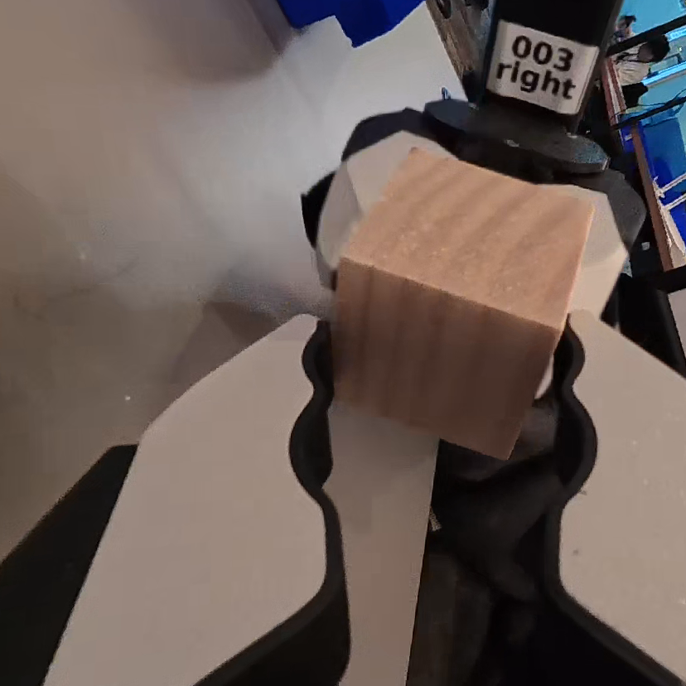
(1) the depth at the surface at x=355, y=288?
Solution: approximately 11.5cm
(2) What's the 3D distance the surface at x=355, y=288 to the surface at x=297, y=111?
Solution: approximately 25.5cm
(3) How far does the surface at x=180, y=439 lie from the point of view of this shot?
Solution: approximately 9.8cm
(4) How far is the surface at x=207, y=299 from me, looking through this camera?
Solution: approximately 24.6cm
